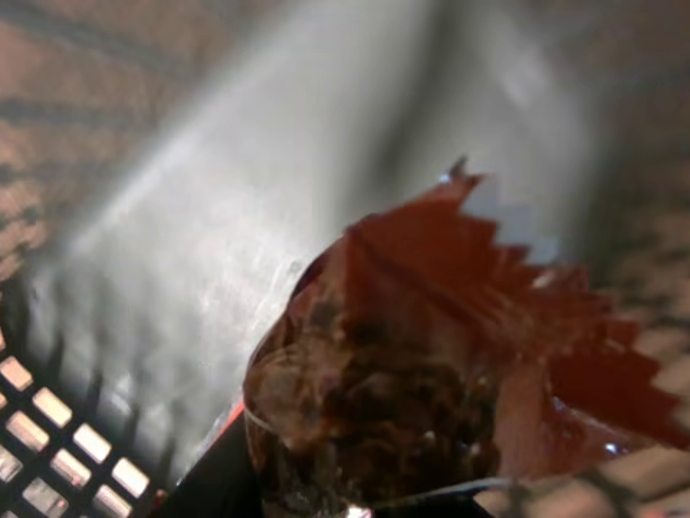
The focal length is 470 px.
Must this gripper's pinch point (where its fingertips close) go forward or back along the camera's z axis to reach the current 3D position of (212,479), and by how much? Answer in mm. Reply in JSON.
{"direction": "back", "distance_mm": 34}

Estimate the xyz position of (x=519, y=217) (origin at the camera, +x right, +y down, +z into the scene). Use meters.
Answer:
(0.098, -0.023, 0.272)

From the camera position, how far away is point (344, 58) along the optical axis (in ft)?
0.821

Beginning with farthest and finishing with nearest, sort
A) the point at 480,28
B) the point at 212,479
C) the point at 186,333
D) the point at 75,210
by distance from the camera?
the point at 186,333 → the point at 75,210 → the point at 480,28 → the point at 212,479

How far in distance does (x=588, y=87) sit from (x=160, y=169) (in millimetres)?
236

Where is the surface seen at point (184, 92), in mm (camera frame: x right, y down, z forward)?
(-90, -93, 254)

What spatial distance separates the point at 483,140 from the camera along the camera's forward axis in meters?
0.260

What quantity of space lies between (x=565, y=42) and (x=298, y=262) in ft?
0.597

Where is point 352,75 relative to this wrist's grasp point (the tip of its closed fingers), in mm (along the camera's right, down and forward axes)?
(11, -133, 158)

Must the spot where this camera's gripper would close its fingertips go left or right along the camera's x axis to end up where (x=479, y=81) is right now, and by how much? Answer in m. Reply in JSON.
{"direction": "right", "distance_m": 0.078}

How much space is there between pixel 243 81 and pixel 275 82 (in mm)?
18

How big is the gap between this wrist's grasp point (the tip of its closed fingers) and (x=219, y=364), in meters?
0.230

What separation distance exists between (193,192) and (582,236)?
226 millimetres

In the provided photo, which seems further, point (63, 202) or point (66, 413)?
point (66, 413)

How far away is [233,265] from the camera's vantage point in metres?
0.288

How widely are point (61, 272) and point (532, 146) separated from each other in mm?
296

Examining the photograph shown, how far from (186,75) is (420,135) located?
132 millimetres

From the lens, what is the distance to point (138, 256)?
0.288 meters

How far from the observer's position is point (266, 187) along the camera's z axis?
273 mm

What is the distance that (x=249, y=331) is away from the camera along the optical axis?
0.301 metres

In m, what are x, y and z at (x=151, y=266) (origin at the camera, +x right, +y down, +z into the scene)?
(-0.124, 0.005, 0.290)

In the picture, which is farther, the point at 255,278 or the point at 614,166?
the point at 255,278

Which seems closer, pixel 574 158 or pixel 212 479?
pixel 212 479

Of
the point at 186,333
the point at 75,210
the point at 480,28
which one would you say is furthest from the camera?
the point at 186,333

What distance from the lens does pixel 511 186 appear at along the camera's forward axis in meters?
0.267

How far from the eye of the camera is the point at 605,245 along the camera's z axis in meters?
0.261

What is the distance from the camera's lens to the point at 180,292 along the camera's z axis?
0.967 feet
